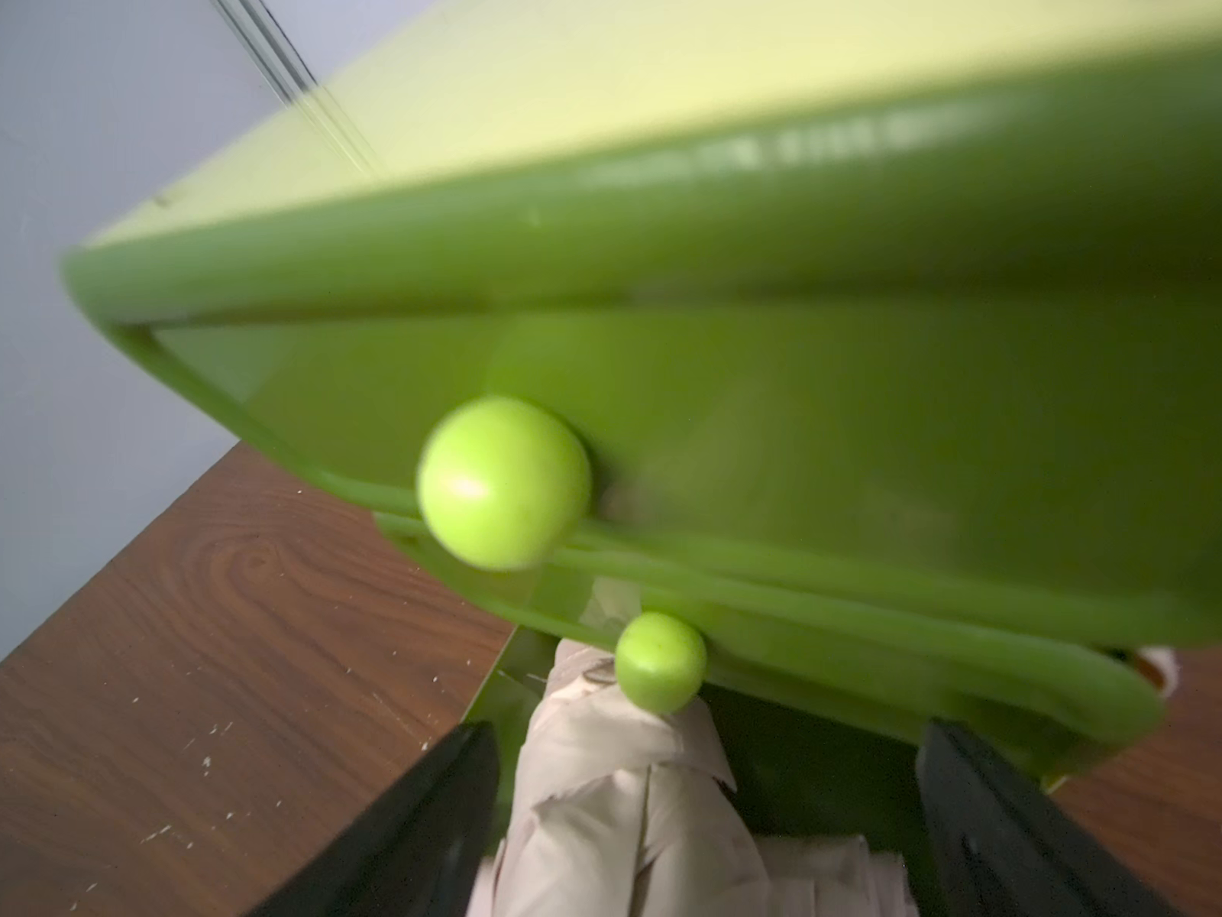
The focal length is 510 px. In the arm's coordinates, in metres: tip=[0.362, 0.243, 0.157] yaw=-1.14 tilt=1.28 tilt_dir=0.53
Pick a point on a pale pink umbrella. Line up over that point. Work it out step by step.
Pale pink umbrella: at (628, 811)
Spot straight below the gripper: (795, 885)
Error right in the picture ≈ -0.033 m
Error up in the picture ≈ 0.005 m
Picture right, in the arm's axes = (cos(yaw), sin(yaw)) = (cos(-1.14), sin(-1.14)) = (0.418, -0.909)
Picture up, in the arm's axes = (-sin(yaw), cos(yaw)) = (0.909, 0.418)
Move = error right * picture right + error up * picture up = -0.033 * (0.418, -0.909) + 0.005 * (0.909, 0.418) = (-0.009, 0.032) m
New position = tip + move = (0.362, 0.243) + (-0.009, 0.032) = (0.353, 0.275) m
Distance to move = sqrt((-0.009)^2 + 0.032^2) = 0.033 m
Already lined up (within 0.02 m)? 0.033 >= 0.02, so no
